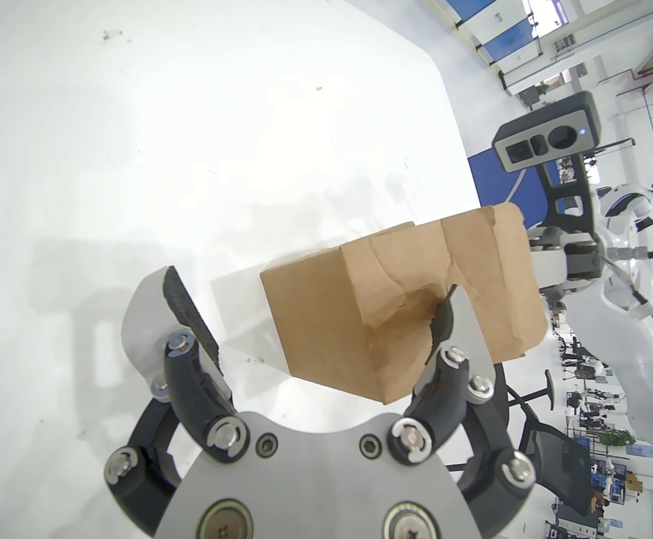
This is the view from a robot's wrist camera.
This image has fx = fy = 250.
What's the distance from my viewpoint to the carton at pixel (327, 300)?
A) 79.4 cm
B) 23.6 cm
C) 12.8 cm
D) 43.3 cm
C)
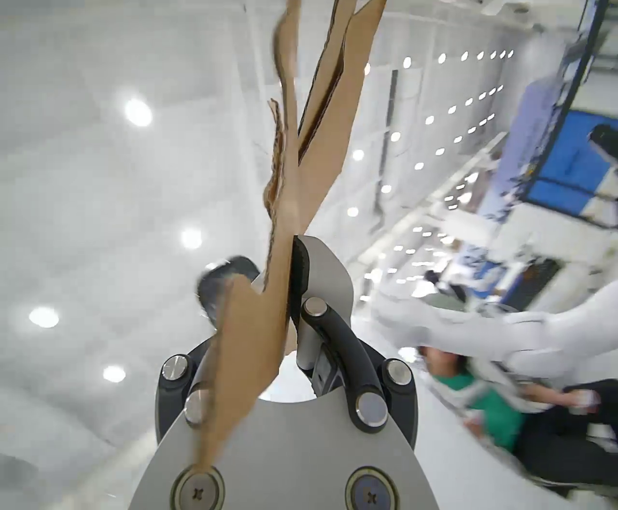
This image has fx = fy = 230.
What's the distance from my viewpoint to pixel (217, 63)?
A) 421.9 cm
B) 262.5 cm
B)
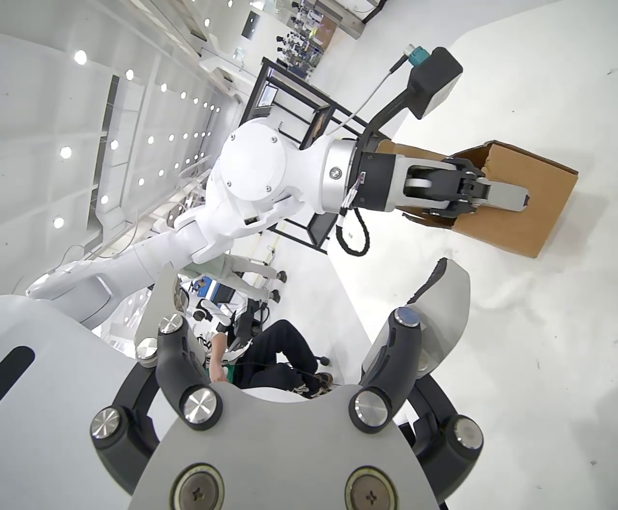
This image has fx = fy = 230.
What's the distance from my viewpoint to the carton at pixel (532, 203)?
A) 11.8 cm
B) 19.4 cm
B)
